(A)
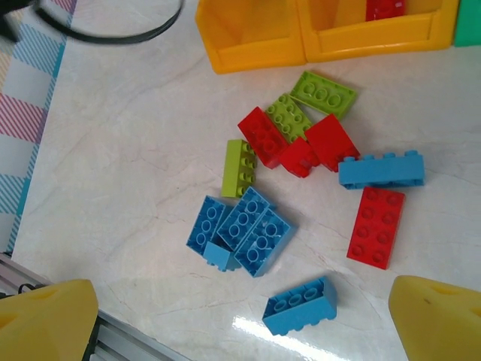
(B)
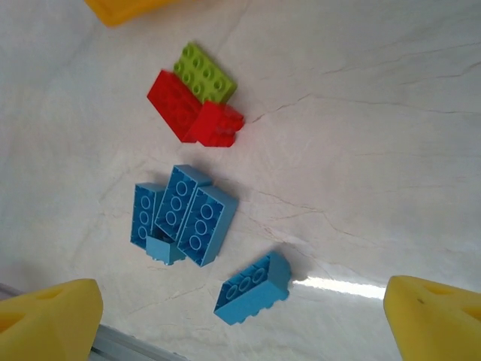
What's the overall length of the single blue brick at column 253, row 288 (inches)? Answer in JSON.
{"answer_in": 2.7}
